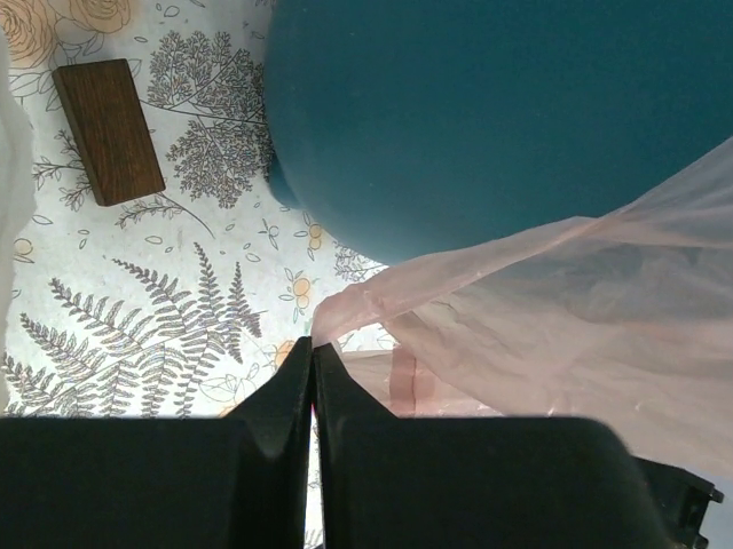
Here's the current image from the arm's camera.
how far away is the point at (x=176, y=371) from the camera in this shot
Approximately 25.9 cm.
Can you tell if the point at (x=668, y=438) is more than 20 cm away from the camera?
no
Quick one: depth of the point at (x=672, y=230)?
Depth: 14.1 cm.
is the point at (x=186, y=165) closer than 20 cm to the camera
no
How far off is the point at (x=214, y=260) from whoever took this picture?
Estimated at 26.7 cm.
